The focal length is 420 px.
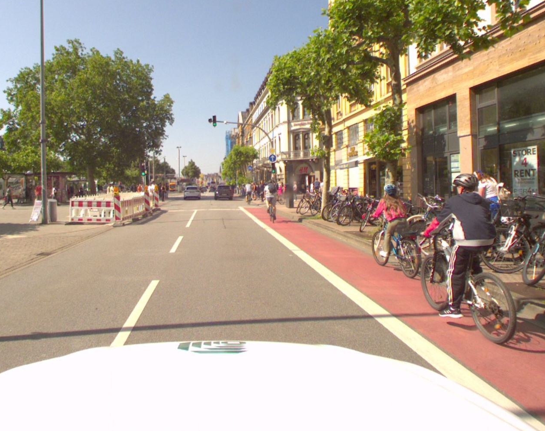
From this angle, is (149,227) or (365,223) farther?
(149,227)

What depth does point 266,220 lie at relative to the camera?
17829 mm

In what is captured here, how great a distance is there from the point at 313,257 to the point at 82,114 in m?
38.2

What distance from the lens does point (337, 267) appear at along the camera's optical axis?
802 cm

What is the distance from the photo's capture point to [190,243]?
10.7m

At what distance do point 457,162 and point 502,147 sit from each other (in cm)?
262

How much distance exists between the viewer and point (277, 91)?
1671 cm

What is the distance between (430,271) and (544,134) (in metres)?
9.73

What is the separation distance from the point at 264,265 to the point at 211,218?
11.0m

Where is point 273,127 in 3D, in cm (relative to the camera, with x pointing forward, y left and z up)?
(5840, 18, 1213)

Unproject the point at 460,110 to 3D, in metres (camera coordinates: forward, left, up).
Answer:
(16.16, -6.61, 3.78)

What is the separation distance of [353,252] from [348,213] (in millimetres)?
6388

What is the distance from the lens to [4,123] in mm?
40055

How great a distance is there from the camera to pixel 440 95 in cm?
1740

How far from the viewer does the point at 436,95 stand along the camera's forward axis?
17637mm

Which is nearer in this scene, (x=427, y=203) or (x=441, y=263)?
(x=441, y=263)

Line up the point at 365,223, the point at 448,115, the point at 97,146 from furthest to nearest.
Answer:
the point at 97,146
the point at 448,115
the point at 365,223

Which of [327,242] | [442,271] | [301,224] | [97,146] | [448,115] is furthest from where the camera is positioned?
[97,146]

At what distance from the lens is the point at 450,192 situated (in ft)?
66.8

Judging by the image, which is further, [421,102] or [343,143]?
[343,143]

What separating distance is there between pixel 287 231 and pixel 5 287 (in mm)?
8818

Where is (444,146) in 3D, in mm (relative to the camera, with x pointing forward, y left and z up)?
(17808, -6656, 2740)

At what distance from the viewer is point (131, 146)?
43.3m
